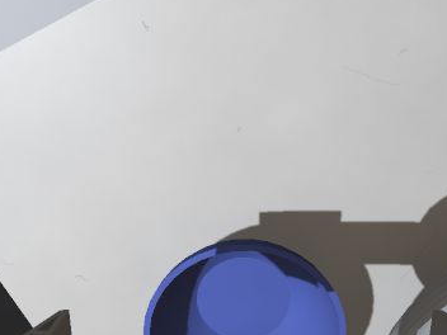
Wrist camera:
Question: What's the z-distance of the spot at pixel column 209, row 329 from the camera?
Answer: 277 millimeters

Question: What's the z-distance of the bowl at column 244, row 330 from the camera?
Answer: 278 millimeters

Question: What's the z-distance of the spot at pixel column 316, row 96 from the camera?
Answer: 246 millimeters

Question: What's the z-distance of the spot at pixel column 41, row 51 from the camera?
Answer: 242 millimeters

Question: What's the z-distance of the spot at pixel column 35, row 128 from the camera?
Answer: 253 millimeters

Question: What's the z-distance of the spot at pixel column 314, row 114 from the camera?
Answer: 248 millimeters

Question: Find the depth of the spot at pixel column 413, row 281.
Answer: 272 millimeters

